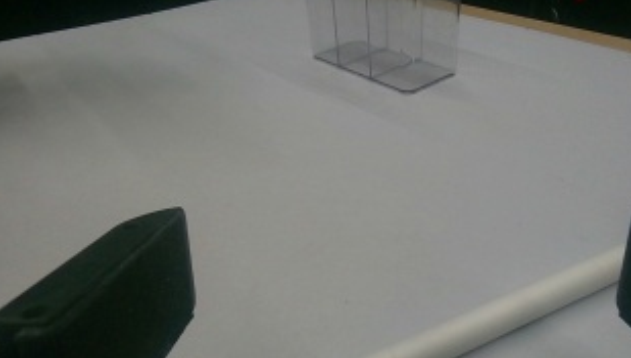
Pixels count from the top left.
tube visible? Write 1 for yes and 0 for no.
1
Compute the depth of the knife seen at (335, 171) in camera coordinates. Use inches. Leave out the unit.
not found
